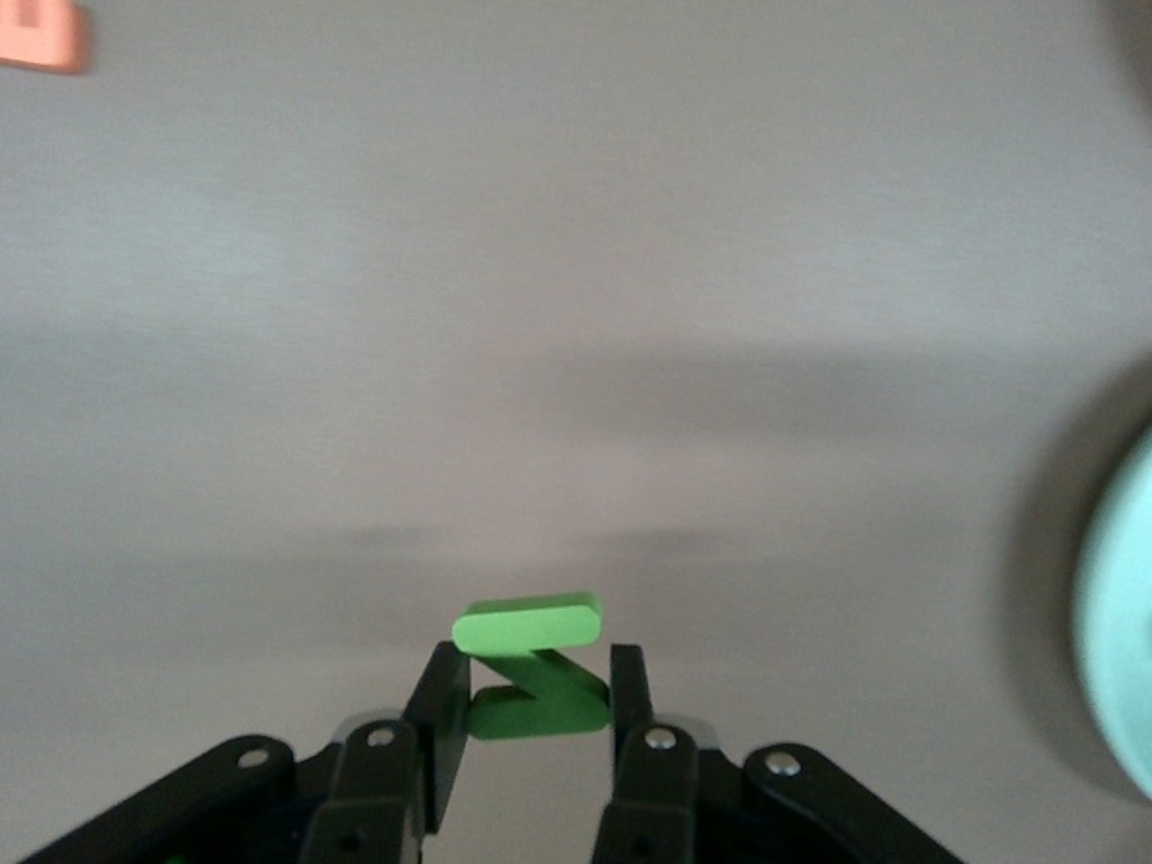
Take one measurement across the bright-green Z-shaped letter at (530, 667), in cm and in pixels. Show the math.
Actual span ≈ 3.0 cm
Edges: (524, 599), (537, 737)
Span in the image = sqrt((537 - 524)^2 + (737 - 599)^2) = 139 px
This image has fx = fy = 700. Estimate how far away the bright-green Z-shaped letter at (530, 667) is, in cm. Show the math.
Depth = focal length * actual span / span in the image = 700 * 3.0 / 139 = 15.1 cm
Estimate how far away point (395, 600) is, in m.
0.242
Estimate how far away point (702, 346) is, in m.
0.235
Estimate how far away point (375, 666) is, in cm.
24.5
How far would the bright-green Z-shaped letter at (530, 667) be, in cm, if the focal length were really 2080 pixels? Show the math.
Depth = focal length * actual span / span in the image = 2080 * 3.0 / 139 = 44.9 cm
